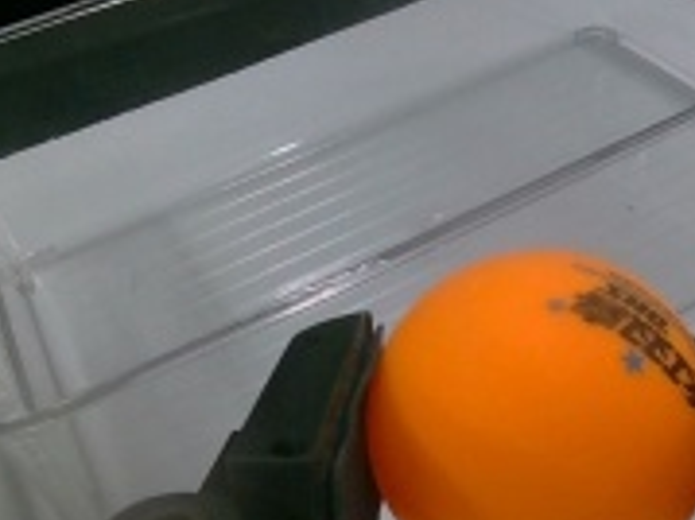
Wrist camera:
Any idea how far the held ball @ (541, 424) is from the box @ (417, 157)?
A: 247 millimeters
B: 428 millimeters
A
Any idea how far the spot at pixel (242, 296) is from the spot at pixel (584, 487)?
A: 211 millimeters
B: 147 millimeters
A
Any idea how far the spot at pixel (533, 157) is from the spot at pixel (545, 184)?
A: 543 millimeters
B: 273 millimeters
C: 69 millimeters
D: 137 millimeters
D
